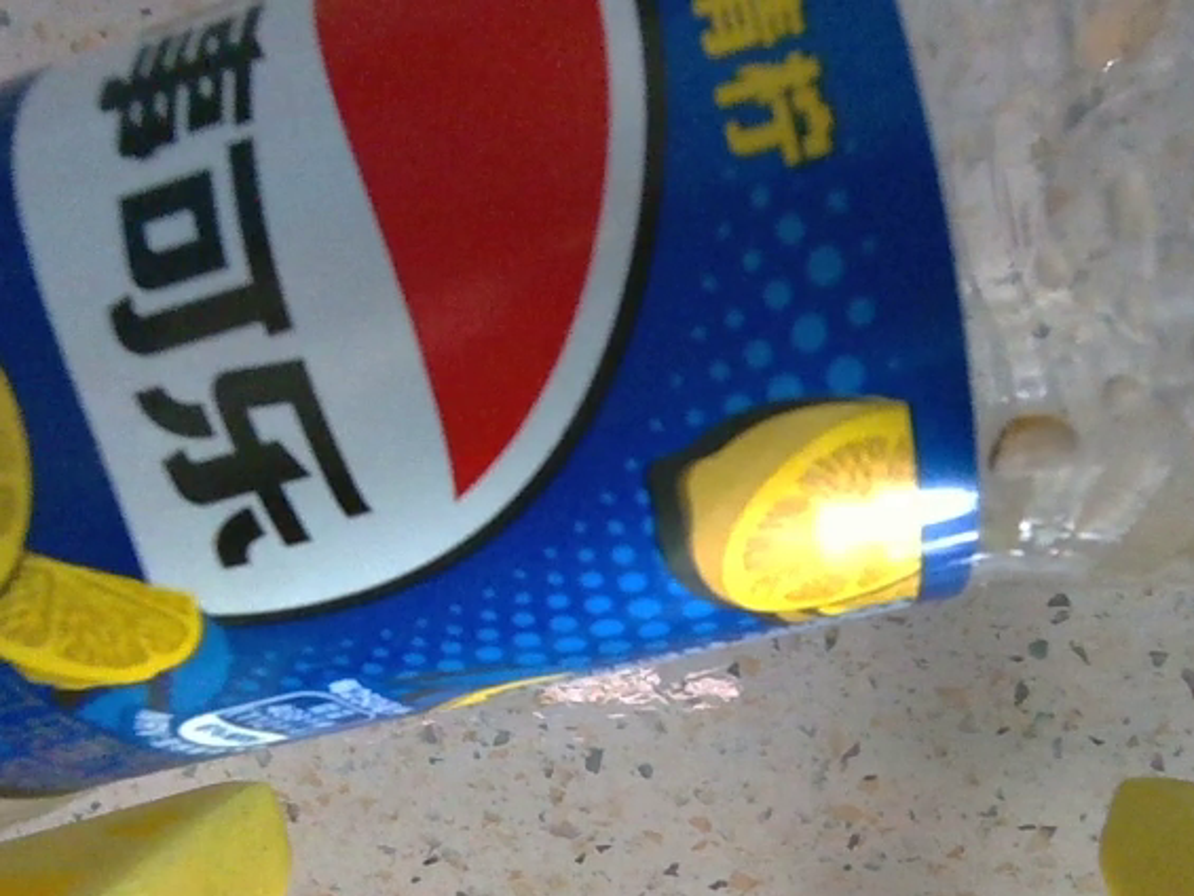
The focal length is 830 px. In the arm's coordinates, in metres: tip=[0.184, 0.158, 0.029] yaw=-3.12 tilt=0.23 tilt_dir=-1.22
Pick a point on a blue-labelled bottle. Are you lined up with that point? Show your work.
Blue-labelled bottle: at (425, 318)
Where the gripper would land: (702, 730)
Offset right in the picture: about -0.010 m
Offset up in the picture: about 0.055 m
Picture right, in the arm's axes = (cos(yaw), sin(yaw)) = (cos(-3.12), sin(-3.12)) = (-1.000, -0.022)
Picture up, in the arm's axes = (-sin(yaw), cos(yaw)) = (0.022, -1.000)
Move = offset right * picture right + offset up * picture up = -0.010 * (-1.000, -0.022) + 0.055 * (0.022, -1.000) = (0.011, -0.055) m
Target = tip + move = (0.184, 0.158) + (0.011, -0.055) = (0.195, 0.103) m
Length of the move = sqrt(0.011^2 + (-0.055)^2) = 0.056 m
Lined up (within 0.02 m)? 0.056 >= 0.02, so no
